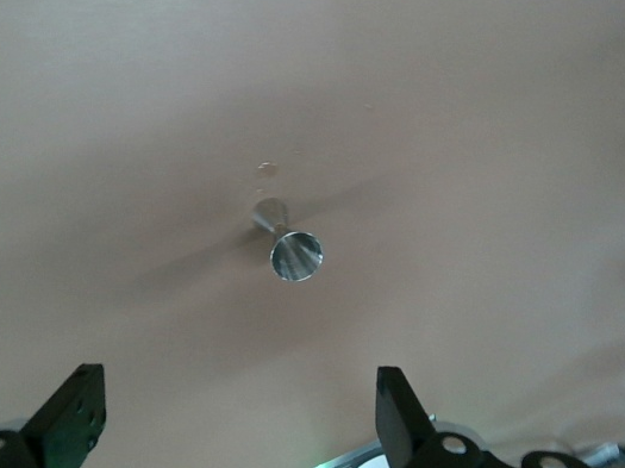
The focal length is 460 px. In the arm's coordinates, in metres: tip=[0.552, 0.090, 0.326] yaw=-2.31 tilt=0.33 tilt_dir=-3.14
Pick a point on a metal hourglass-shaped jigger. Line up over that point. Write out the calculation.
Metal hourglass-shaped jigger: pixel (298, 253)
Going straight down, the gripper lands at: (187, 159)
Error right in the picture ≈ 0.087 m
Error up in the picture ≈ -0.068 m
Picture right, in the arm's axes = (cos(yaw), sin(yaw)) = (cos(-2.31), sin(-2.31)) = (-0.674, -0.739)
Picture up, in the arm's axes = (-sin(yaw), cos(yaw)) = (0.739, -0.674)
Move = error right × picture right + error up × picture up = 0.087 × (-0.674, -0.739) + (-0.068) × (0.739, -0.674) = (-0.109, -0.018) m
Goal = tip + move = (0.552, 0.090) + (-0.109, -0.018) = (0.443, 0.072) m
Distance to move = √((-0.109)² + (-0.018)²) = 0.110 m
Already lined up (within 0.02 m)? 0.110 ≥ 0.02, so no
